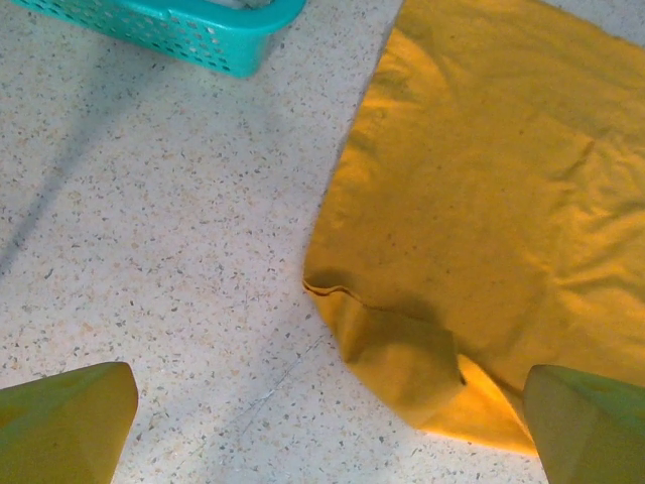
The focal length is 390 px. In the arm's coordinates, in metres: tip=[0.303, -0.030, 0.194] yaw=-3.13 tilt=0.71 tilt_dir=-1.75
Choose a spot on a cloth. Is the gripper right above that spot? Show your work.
Cloth: pixel (476, 256)
Where the gripper would land: (286, 348)
Offset right in the image ≈ 0.143 m
Offset up in the image ≈ 0.068 m
Image right, in the arm's axes = (cos(yaw), sin(yaw)) = (cos(-3.13), sin(-3.13)) = (-1.000, -0.012)
Image up, in the arm's axes = (-sin(yaw), cos(yaw)) = (0.012, -1.000)
Move = offset right × image right + offset up × image up = 0.143 × (-1.000, -0.012) + 0.068 × (0.012, -1.000) = (-0.142, -0.070) m
Goal = tip + move = (0.303, -0.030) + (-0.142, -0.070) = (0.161, -0.100) m
Length of the move = √((-0.142)² + (-0.070)²) = 0.158 m
Lined up (within 0.02 m)? 0.158 ≥ 0.02, so no
